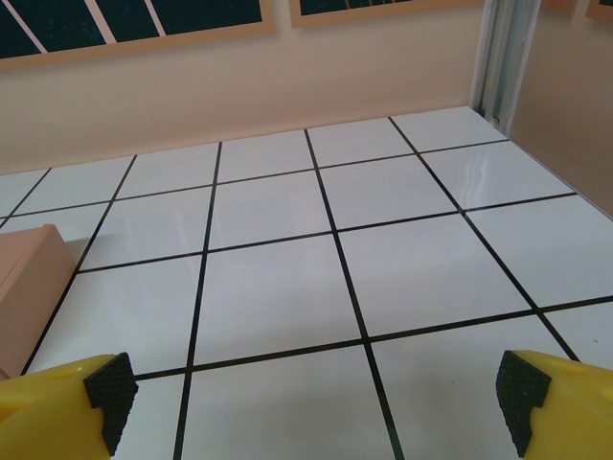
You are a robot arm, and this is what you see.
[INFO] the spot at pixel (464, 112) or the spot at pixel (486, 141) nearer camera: the spot at pixel (486, 141)
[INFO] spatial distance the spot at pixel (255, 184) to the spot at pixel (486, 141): 23.4 cm
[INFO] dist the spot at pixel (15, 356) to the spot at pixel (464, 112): 46.4 cm
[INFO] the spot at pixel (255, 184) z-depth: 35.7 cm
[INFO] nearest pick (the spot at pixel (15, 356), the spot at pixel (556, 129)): the spot at pixel (15, 356)
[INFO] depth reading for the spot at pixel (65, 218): 34.7 cm
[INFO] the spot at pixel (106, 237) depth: 31.7 cm
